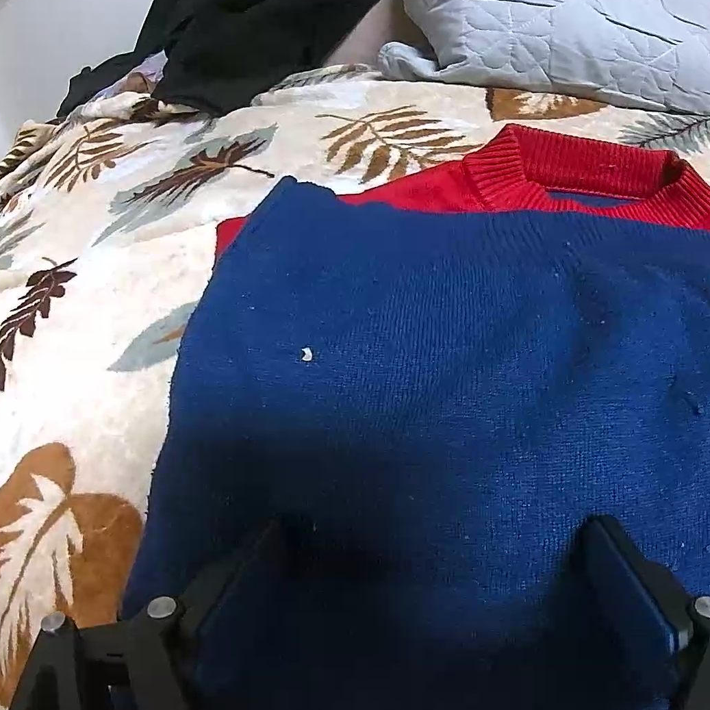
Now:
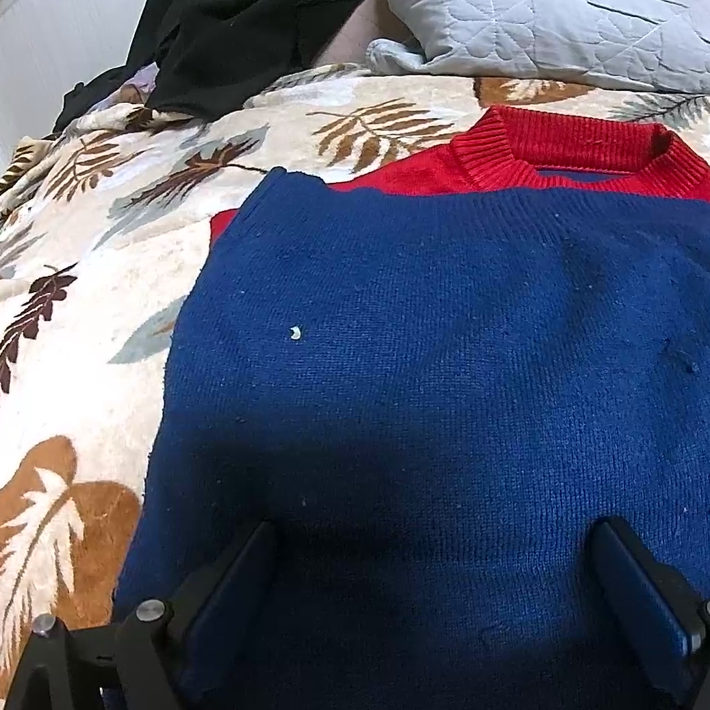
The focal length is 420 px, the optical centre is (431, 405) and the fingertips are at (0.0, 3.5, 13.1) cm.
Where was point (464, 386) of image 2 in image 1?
[474, 419]
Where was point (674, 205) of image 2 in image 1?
[682, 235]
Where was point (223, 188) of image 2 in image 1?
[229, 191]
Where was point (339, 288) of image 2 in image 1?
[351, 310]
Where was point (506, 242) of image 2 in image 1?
[518, 271]
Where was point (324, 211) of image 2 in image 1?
[334, 227]
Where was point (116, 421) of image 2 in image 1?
[116, 432]
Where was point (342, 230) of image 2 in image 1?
[353, 248]
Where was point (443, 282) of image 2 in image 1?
[455, 310]
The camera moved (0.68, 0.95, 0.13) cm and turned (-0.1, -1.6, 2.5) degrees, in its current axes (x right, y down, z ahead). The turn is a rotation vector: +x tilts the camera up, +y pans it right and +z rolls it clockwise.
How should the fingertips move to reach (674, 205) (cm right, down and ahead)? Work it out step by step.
Match in image 1: (682, 235)
Lens distortion: too large to triangulate
Depth by eye ≈ 18.5 cm
Right of the camera ≈ 13.5 cm
Down from the camera ≈ -11.1 cm
Offset = (right, down, depth) - fingertips = (13.5, -11.1, 18.5) - (0.0, 3.5, 13.1) = (13.5, -14.6, 5.4) cm
Would closing now pinch that exact spot? no
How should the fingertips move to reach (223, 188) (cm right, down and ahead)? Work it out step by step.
Match in image 1: (229, 191)
Lens distortion: too large to triangulate
Depth by eye ≈ 22.6 cm
Right of the camera ≈ -13.7 cm
Down from the camera ≈ -14.4 cm
Offset = (right, down, depth) - fingertips = (-13.7, -14.4, 22.6) - (0.0, 3.5, 13.1) = (-13.7, -17.9, 9.5) cm
Would closing now pinch that exact spot? no
